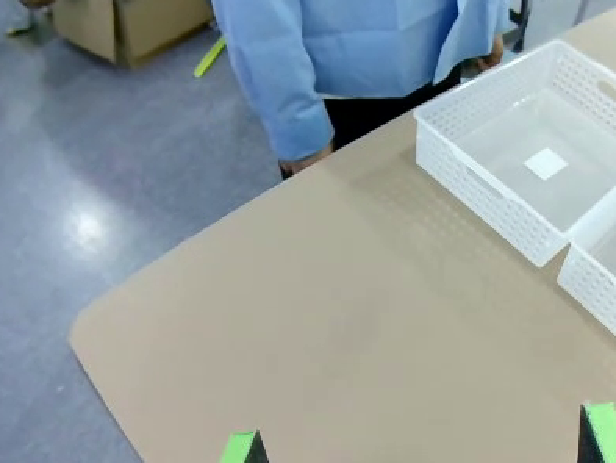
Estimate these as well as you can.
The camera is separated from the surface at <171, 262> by 0.57 metres.
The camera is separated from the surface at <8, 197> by 1.86 metres.
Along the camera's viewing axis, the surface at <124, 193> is 1.84 metres out.
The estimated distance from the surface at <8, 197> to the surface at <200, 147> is 0.73 metres.
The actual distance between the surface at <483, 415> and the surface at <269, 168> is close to 1.49 metres.
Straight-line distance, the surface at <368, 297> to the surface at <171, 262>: 0.20 metres.
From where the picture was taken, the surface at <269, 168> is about 1.89 metres away.
